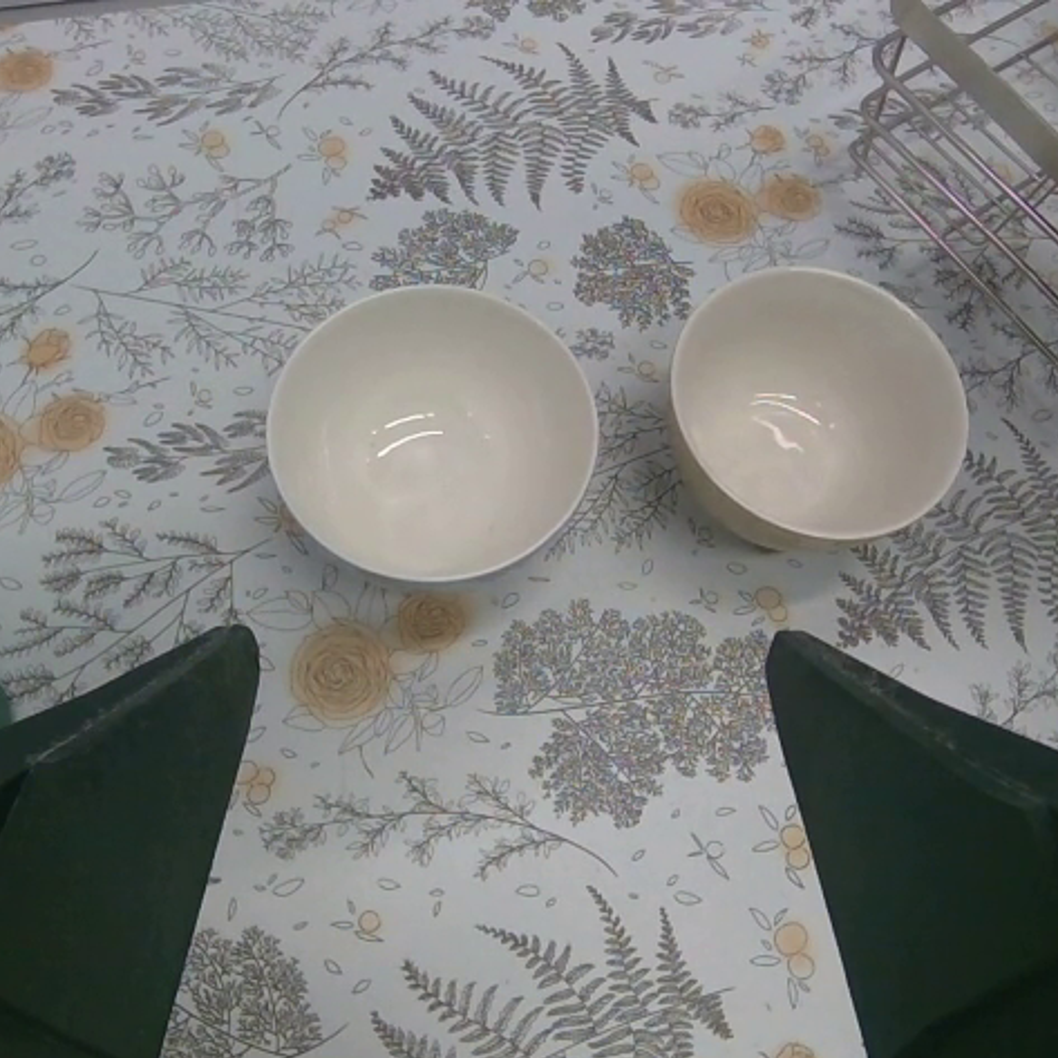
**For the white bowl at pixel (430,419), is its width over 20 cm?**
no

